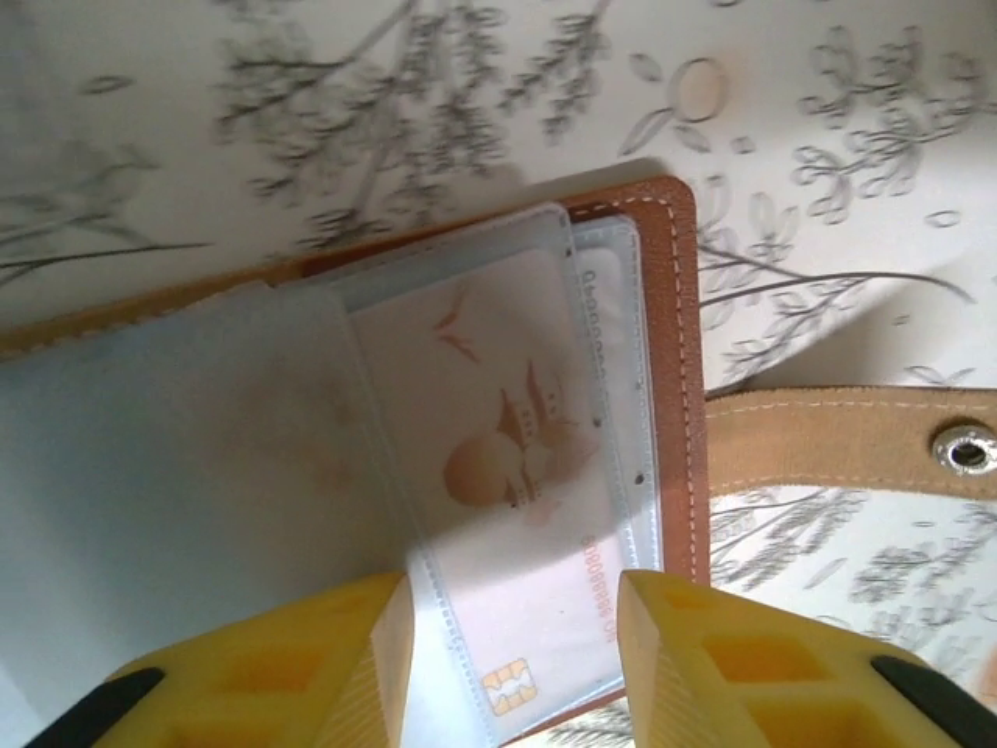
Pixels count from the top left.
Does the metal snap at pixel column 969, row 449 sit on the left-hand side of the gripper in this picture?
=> No.
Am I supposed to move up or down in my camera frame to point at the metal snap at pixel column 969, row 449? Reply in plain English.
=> Seen from the hand camera, aiming at the metal snap at pixel column 969, row 449 calls for a shift up.
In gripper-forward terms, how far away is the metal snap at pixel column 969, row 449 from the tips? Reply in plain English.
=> Along the gripper's pointing direction, the metal snap at pixel column 969, row 449 lies ahead of the fingertips by 22 mm.
